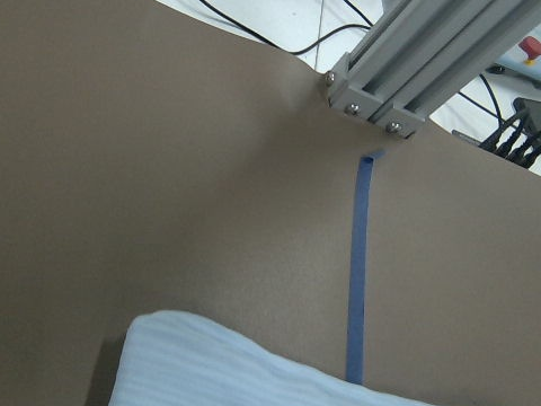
<question>What's the distance to the surface at <41, 165> from the camera position (mm)? No need to be exact.</question>
<answer>253 millimetres</answer>
<question>How much distance separates the camera from the surface at <61, 342> (mm)? No need to be exact.</question>
<answer>230 millimetres</answer>
<question>which one closer to camera, the surface at <493, 292> or the surface at <260, 316>?</question>
<answer>the surface at <260, 316></answer>
<question>What's the depth to the surface at <513, 309> (mm)? No need to be exact.</question>
<answer>340 millimetres</answer>
<question>What is the true 3D distance from the surface at <153, 124> to the surface at <37, 123> (mm)? No need to be exact.</question>
<answer>59 millimetres</answer>
<question>Distance of the surface at <153, 124> from the lens (mm)? No need to be exact.</question>
<answer>286 millimetres</answer>
<question>What distance separates the surface at <513, 309> from the surface at <61, 342> (mm)? No need to be exact.</question>
<answer>270 millimetres</answer>
